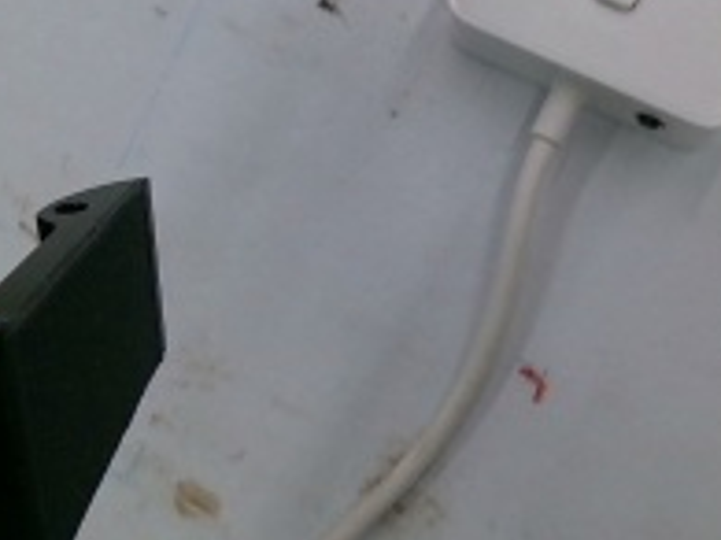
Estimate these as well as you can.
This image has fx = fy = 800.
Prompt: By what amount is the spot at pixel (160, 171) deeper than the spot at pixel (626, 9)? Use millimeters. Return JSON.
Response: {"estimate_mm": 52}

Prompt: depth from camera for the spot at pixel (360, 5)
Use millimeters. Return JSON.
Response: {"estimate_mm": 255}

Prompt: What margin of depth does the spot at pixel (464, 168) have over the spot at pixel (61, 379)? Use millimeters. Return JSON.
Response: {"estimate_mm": 165}

